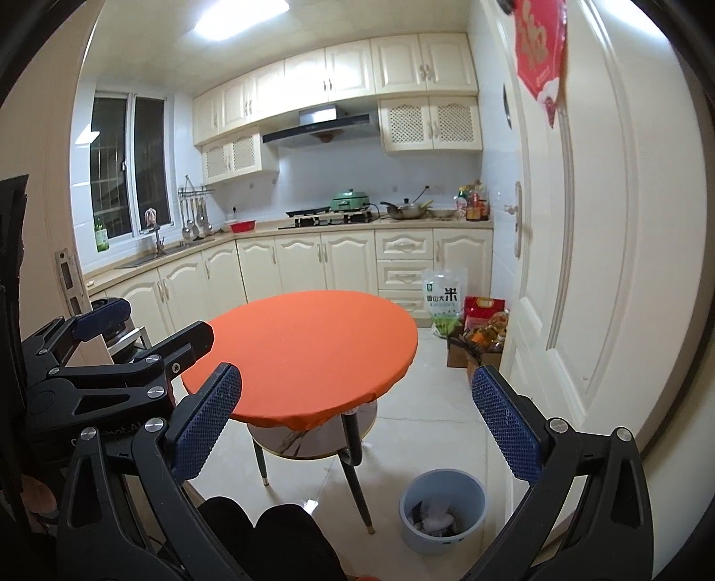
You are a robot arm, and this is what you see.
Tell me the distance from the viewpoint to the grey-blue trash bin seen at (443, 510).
Roughly 65.4cm.

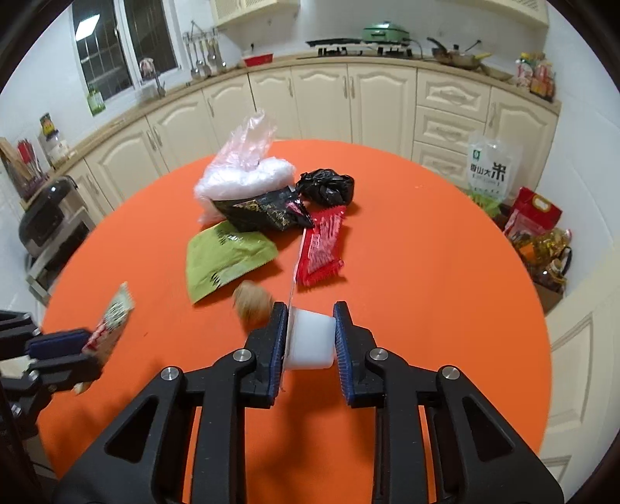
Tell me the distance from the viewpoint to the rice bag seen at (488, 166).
Roughly 92.3cm.

